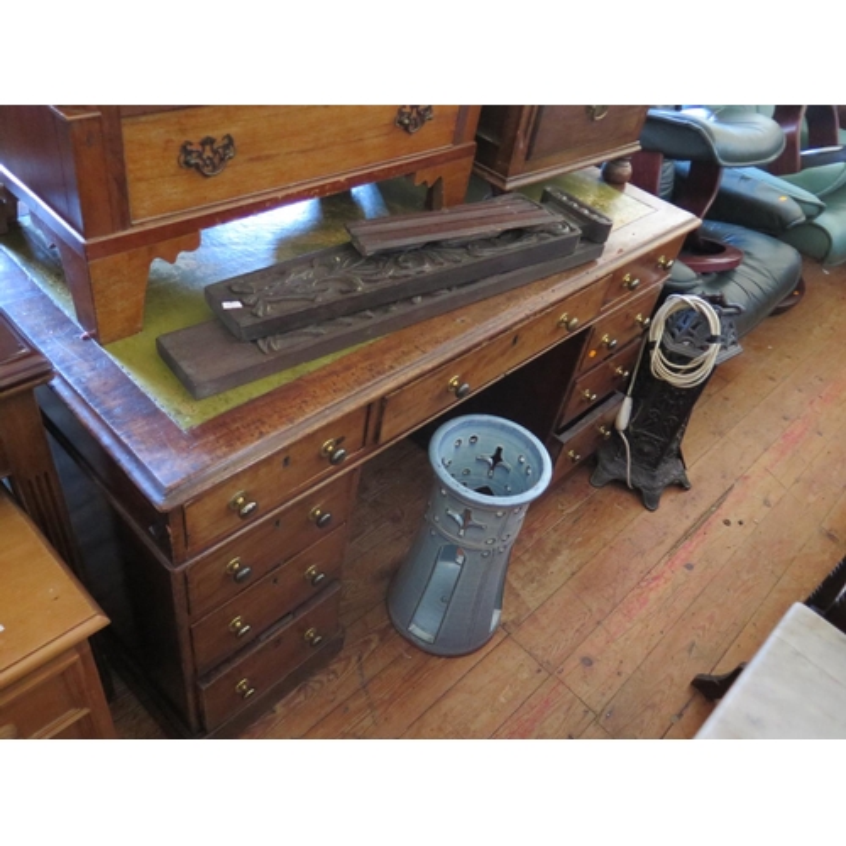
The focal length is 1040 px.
Operator: Give me the range from the camera to the small wooden cabinet at (552, 139).
Robot: 2.45 meters
Operator: How much distance separates the camera from the carved wood plaque at (325, 337)?
Robot: 1.98 meters
Operator: How far does the camera sit from the pedestal drawer at (264, 149)?
Robot: 1.93 meters
Operator: Pixel (168, 523) or pixel (608, 691), which one's closer?
Robot: pixel (168, 523)
